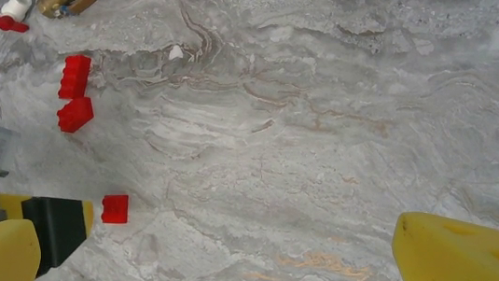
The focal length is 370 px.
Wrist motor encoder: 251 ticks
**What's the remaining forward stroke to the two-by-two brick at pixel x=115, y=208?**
Roughly 251 millimeters ahead of the tips.

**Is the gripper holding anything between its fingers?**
No, nothing between them

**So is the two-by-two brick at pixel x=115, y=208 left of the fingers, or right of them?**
Left, as far as I can tell.

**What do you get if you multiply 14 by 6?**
Multiplying 14 by 6 gives 84.

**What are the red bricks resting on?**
A grey marble-patterned surface

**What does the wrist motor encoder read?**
The wrist motor encoder reads 251 ticks.

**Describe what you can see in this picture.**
The camera looks down at a grey, marble-patterned surface with wavy veins. A few red toy bricks lie on the left side, and parts of other objects show at the top left. Yellow gripper fingers come in at the lower left and lower right.

